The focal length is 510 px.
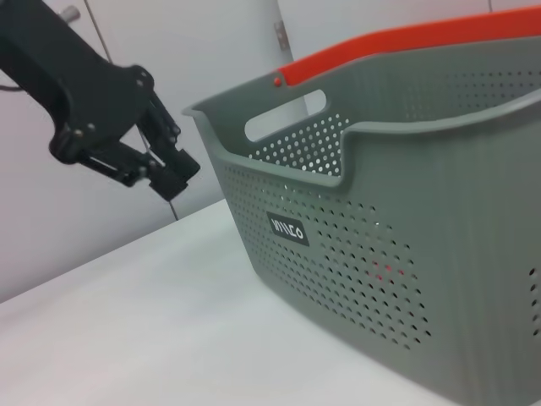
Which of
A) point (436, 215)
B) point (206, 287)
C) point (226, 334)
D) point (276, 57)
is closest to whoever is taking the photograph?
point (436, 215)

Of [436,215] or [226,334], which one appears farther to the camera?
[226,334]

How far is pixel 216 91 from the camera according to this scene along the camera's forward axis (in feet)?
2.653

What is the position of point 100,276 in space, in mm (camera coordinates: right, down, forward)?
(-235, 94, 692)

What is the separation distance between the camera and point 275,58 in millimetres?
829

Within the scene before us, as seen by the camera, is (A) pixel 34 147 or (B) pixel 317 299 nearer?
(B) pixel 317 299

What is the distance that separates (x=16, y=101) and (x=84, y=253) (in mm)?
238

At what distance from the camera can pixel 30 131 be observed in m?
0.718

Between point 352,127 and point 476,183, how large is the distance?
2.60 inches

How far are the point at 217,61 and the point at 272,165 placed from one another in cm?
47.9

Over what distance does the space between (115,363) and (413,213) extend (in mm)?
353

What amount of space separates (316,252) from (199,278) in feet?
0.846

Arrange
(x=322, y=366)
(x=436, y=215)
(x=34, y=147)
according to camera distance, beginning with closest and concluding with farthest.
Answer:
(x=436, y=215)
(x=322, y=366)
(x=34, y=147)

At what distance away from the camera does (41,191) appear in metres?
0.742

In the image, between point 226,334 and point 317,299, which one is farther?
point 226,334

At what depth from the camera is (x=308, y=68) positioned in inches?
22.49

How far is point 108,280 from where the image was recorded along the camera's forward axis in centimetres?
67.3

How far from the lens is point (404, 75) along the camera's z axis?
555 mm

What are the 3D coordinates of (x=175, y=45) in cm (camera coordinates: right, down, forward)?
(-14.9, -24.0, 77.0)

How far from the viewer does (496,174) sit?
0.238 meters

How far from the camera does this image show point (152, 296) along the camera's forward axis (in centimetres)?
59.4

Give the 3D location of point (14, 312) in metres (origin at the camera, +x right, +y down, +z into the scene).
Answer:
(-0.339, 0.138, 0.672)

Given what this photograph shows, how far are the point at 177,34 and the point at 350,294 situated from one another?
552mm
